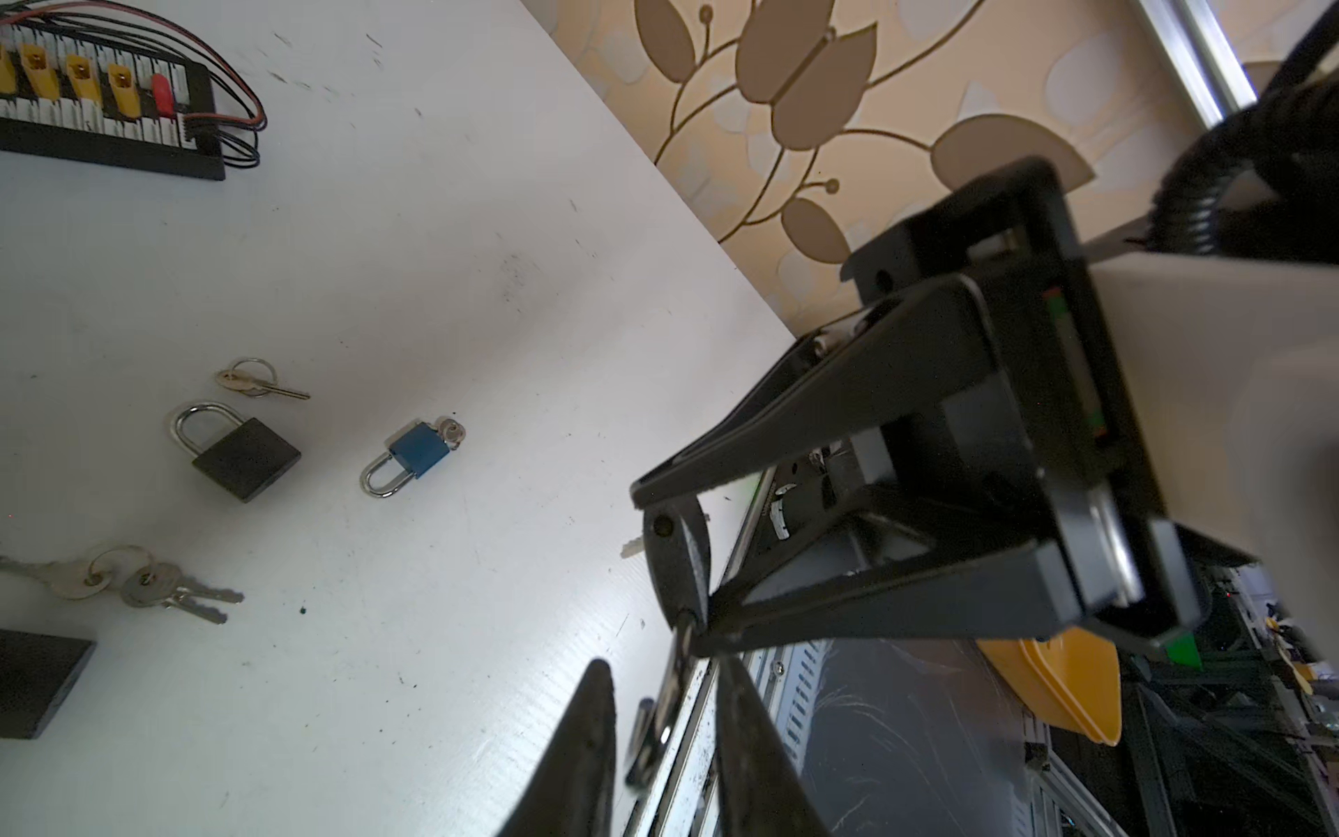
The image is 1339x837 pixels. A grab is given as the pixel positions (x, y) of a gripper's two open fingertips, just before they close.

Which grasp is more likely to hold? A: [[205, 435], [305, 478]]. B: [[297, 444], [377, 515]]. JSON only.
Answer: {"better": "A", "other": "finger_hits_object"}

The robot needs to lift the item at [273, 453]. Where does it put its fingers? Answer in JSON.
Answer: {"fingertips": [[204, 428], [294, 495]]}

